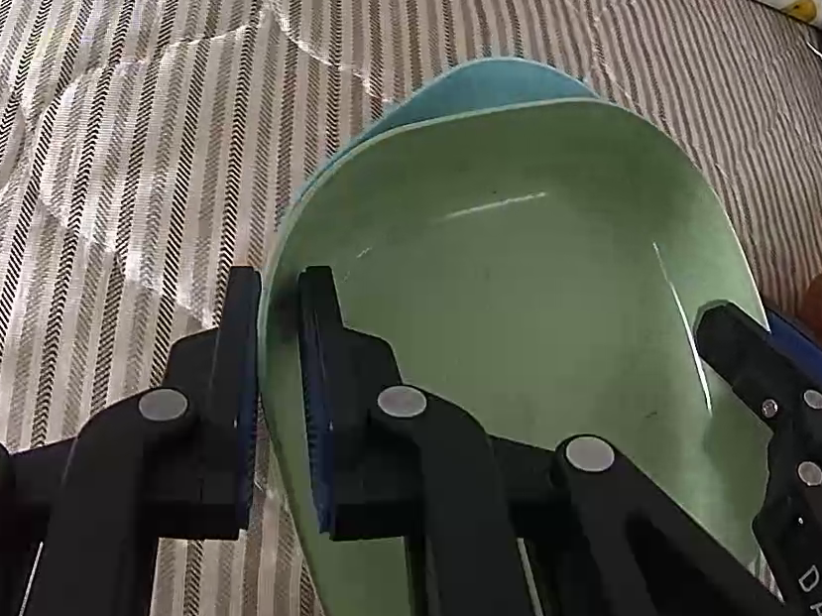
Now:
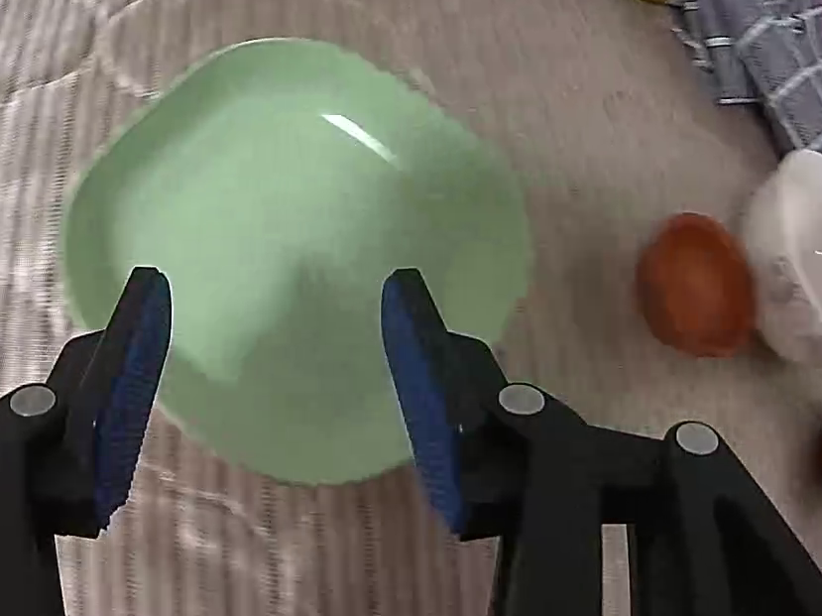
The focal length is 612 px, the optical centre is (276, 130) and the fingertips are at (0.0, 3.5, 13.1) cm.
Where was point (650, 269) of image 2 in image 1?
[807, 312]
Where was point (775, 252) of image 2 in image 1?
out of view
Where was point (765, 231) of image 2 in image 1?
out of view
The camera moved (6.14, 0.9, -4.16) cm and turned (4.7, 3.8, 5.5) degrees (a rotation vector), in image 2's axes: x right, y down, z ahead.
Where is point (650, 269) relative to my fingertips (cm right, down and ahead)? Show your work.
Match in image 1: (807, 312)
Lens distortion: too large to triangulate
Depth by eye ≈ 22.6 cm
Right of the camera ≈ 16.4 cm
Down from the camera ≈ 6.1 cm
From the fingertips = (right, down, depth) - fingertips = (16.4, 6.1, 22.6) - (0.0, 3.5, 13.1) = (16.4, 2.6, 9.5) cm
Between the fingers? no
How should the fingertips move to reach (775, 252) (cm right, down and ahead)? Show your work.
Match in image 1: out of view, so can't triangulate
Depth by eye ≈ 21.0 cm
Right of the camera ≈ 23.4 cm
Down from the camera ≈ 5.7 cm
From the fingertips = (right, down, depth) - fingertips = (23.4, 5.7, 21.0) - (0.0, 3.5, 13.1) = (23.4, 2.2, 7.9) cm
Between the fingers? no
